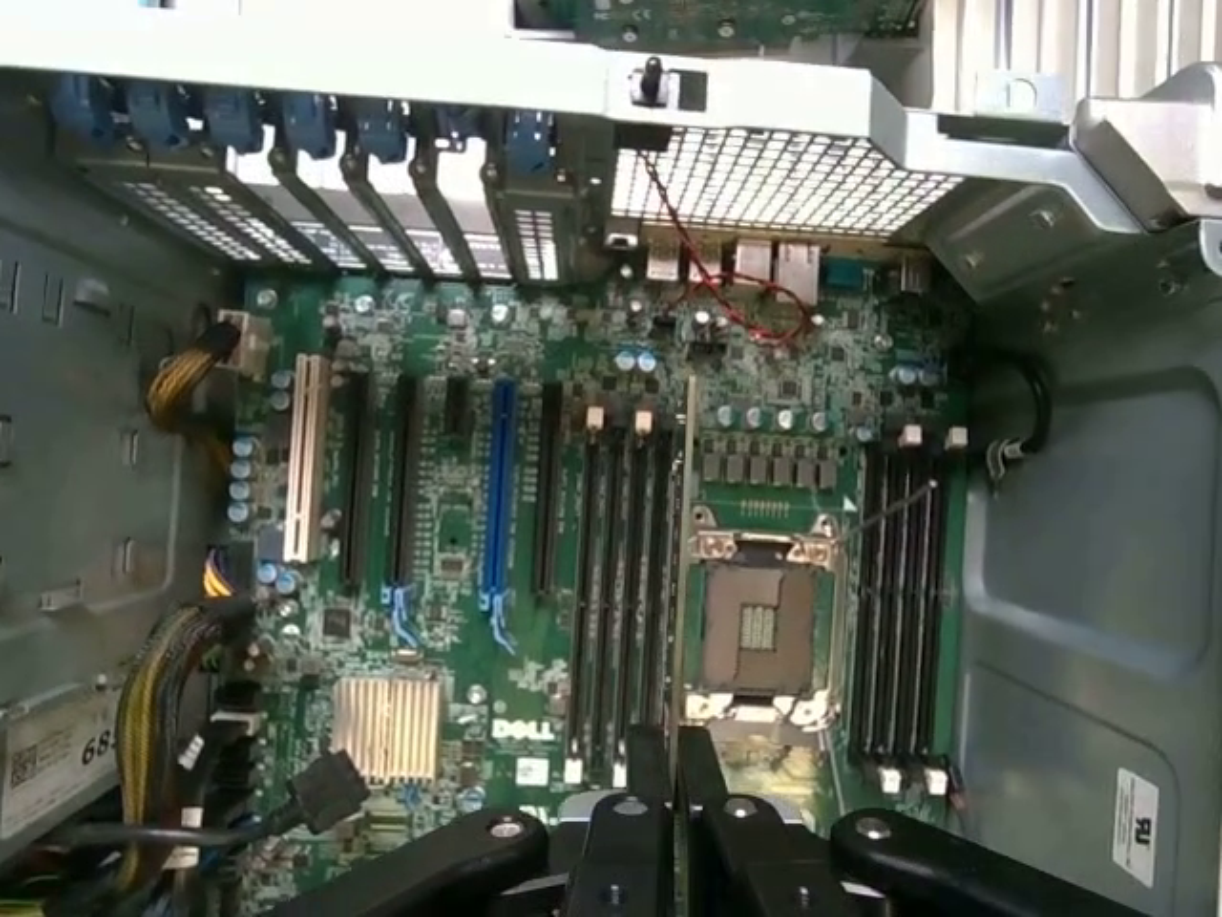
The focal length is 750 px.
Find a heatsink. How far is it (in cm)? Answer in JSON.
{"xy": [390, 728], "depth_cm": 31.7}
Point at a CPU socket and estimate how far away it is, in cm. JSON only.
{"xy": [755, 623], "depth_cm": 33.1}
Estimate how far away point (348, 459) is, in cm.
31.7
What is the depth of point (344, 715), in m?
0.315
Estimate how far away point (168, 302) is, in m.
0.280
